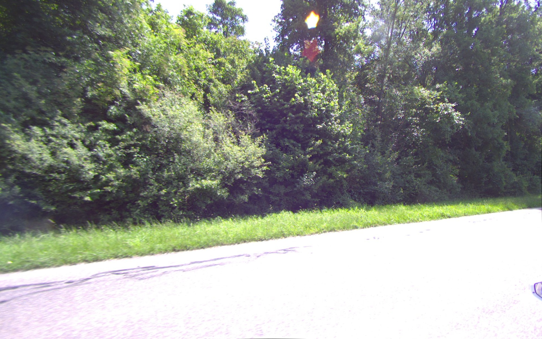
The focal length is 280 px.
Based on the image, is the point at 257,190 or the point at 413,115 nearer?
the point at 257,190

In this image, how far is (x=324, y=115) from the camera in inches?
520

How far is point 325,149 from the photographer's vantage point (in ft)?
37.1

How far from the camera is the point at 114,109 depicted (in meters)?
8.10

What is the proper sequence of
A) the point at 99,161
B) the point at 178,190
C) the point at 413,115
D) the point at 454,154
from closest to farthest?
the point at 99,161 < the point at 178,190 < the point at 413,115 < the point at 454,154

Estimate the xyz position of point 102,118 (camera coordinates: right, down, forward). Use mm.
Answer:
(-5004, -1481, 8146)

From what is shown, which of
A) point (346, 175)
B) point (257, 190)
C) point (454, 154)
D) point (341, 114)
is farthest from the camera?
point (454, 154)

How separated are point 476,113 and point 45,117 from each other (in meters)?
21.1

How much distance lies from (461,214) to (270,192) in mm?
7313

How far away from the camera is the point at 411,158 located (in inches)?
606

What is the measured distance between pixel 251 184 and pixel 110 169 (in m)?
4.32

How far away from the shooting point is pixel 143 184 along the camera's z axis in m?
7.72

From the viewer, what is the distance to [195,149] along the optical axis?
8.48 metres

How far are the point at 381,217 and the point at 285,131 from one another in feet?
16.3

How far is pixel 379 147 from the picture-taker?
1555cm

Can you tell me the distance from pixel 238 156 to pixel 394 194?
9438mm

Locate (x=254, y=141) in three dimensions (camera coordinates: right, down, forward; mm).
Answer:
(-696, -1068, 10344)

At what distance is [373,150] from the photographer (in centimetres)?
1449

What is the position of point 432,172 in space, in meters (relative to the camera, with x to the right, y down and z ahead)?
(9.84, 0.03, 17.21)

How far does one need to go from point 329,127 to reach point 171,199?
6.74m

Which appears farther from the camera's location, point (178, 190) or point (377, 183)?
point (377, 183)

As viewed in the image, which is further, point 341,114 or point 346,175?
point 341,114

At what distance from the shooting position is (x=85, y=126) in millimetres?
7596
